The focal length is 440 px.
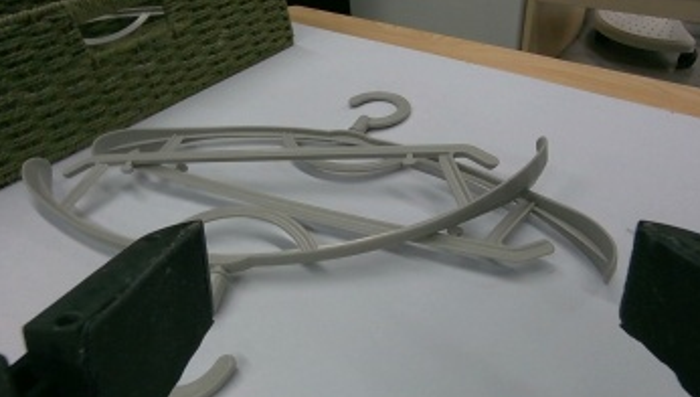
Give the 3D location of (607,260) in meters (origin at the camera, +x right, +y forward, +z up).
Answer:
(0.148, 0.242, -0.035)

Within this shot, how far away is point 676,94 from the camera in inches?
15.67

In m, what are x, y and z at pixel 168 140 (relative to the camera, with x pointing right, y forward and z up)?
(-0.162, 0.405, 0.052)

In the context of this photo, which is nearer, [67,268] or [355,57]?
[67,268]

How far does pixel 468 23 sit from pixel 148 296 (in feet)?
5.384

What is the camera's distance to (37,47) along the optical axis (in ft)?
1.258

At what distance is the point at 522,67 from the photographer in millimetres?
473

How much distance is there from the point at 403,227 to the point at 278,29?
0.365m

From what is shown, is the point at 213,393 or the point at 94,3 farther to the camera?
the point at 94,3

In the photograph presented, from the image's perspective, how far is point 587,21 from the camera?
69.69 inches

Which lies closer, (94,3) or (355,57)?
(94,3)

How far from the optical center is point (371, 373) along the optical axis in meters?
0.225

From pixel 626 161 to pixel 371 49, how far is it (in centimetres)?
31.4

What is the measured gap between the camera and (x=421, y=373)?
22.1cm

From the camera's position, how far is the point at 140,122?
459 mm

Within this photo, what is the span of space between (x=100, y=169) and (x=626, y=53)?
1869 millimetres

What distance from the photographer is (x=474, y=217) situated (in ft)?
0.980
